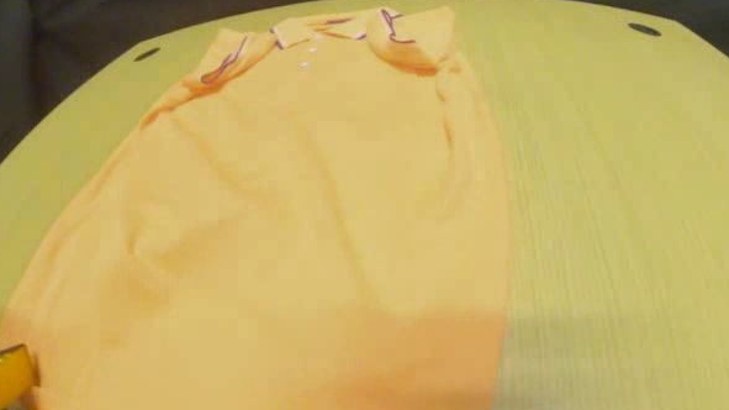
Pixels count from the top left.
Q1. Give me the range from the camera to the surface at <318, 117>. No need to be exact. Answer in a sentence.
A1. From where the picture was taken, the surface at <318, 117> is about 296 mm away.

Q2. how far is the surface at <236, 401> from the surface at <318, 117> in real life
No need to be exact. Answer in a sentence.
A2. The real-world distance between the surface at <318, 117> and the surface at <236, 401> is approximately 228 mm.

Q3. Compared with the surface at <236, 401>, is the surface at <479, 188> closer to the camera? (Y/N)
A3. N

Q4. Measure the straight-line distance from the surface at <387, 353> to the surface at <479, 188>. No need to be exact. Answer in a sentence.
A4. The surface at <387, 353> and the surface at <479, 188> sit about 117 mm from each other.

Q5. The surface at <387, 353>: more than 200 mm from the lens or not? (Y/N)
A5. N

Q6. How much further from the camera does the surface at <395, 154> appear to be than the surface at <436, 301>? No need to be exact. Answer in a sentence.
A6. Behind the surface at <436, 301>, at a greater camera distance, sits the surface at <395, 154>, by 83 mm.

